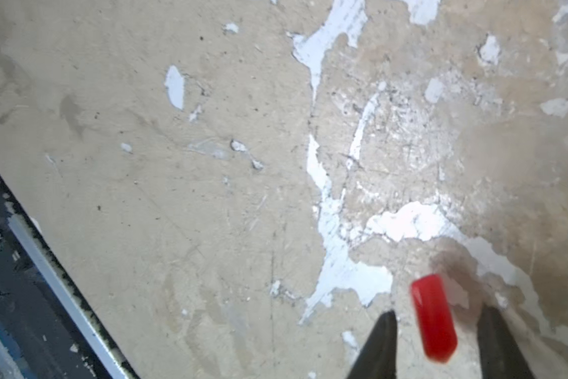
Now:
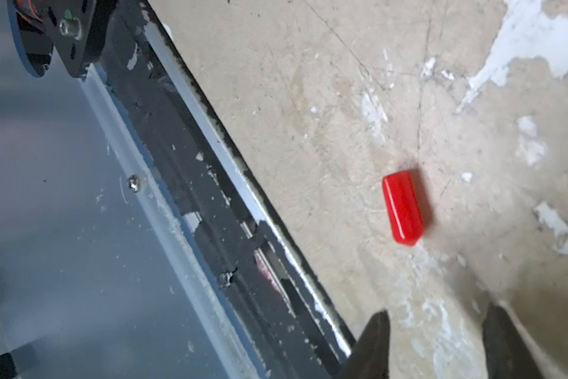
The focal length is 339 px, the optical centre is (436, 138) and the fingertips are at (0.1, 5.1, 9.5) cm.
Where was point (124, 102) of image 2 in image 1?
out of view
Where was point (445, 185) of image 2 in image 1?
out of view
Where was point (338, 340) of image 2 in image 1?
out of view
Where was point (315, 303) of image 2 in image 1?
out of view
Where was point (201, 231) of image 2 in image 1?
out of view
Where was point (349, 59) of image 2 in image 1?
[212, 273]
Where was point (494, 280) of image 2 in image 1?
out of view
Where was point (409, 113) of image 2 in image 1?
[264, 322]
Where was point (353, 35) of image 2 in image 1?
[213, 254]
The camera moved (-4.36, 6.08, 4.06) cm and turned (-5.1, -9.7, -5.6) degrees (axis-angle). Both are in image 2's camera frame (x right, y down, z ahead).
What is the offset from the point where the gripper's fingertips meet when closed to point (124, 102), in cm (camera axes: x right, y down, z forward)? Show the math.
Match in image 1: out of view, so can't triangulate
Estimated depth ~ 21.1 cm
Right of the camera ~ -19.5 cm
Down from the camera ~ -2.1 cm
From the fingertips = (right, down, depth) - fingertips = (-19.5, -2.1, 21.1) - (0.1, 5.1, 9.5) = (-19.6, -7.2, 11.6) cm
Would closing now pinch that exact spot? no
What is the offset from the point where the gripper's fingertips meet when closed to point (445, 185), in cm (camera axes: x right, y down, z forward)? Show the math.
Match in image 1: out of view, so can't triangulate
Estimated depth ~ 11.4 cm
Right of the camera = (x - centre x) * depth / focal length = (445 - 436) * 11.4 / 339 = 0.3 cm
Down from the camera = (y - centre y) * depth / focal length = (185 - 138) * 11.4 / 339 = 1.6 cm
From the fingertips = (right, down, depth) - fingertips = (0.3, 1.6, 11.4) - (0.1, 5.1, 9.5) = (0.2, -3.5, 1.9) cm
Would closing now pinch that exact spot? no
